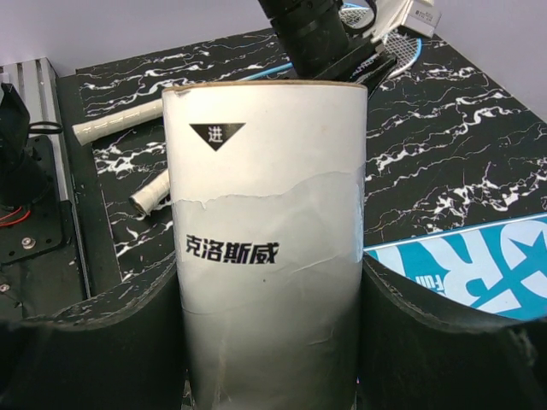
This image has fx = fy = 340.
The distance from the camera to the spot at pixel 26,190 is 40.3 cm.
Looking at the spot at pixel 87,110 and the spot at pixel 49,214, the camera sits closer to the spot at pixel 49,214.
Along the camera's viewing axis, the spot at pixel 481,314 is 7.4 cm out.
